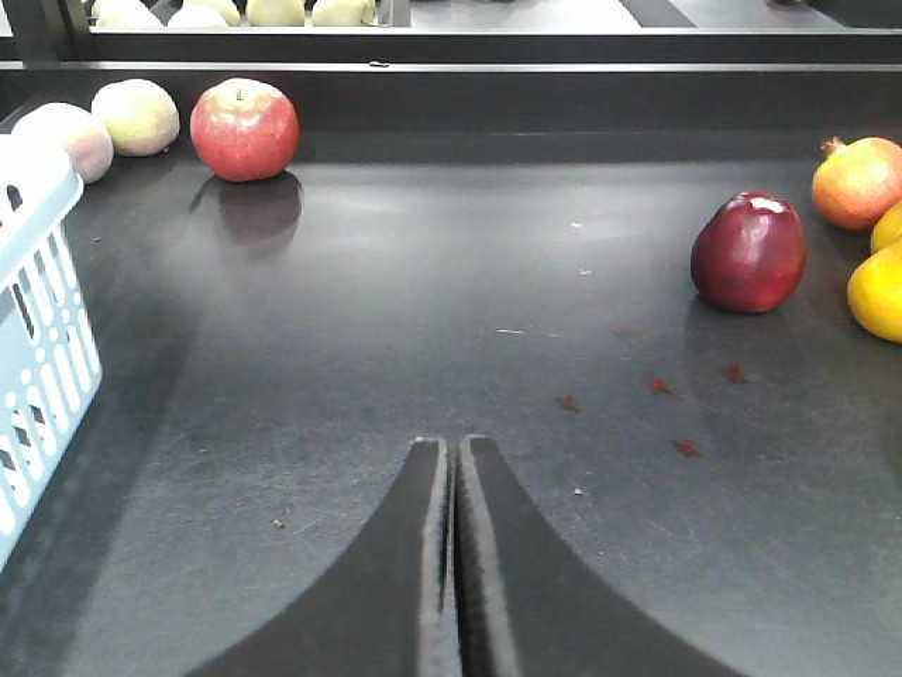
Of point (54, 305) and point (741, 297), point (741, 297) is lower.
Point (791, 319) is 0.0cm above the table.
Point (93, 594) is 0.0cm above the table.
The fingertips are 22.4cm off the table.
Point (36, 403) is 5.6cm above the table.
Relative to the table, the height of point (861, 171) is 6.8cm.
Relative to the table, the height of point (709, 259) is 4.6cm.
